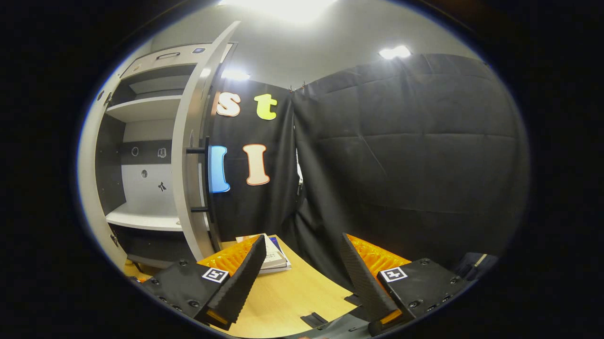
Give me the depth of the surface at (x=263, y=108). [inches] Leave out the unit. 41.4
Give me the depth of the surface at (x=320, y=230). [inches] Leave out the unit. 36.5
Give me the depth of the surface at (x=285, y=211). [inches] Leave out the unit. 42.9
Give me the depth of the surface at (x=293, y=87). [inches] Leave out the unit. 51.8
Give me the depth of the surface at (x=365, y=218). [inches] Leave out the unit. 27.8
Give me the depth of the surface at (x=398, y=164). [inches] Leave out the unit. 22.9
